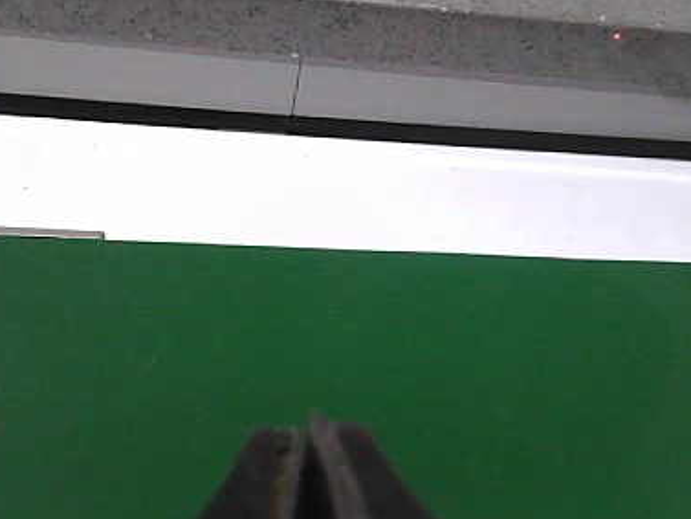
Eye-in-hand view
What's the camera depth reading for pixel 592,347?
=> 14.7 inches.
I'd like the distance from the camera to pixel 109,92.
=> 21.3 inches.
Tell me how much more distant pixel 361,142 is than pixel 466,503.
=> 10.4 inches.
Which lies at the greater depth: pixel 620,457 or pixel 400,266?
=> Pixel 400,266.
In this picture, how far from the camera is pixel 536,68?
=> 21.6 inches.
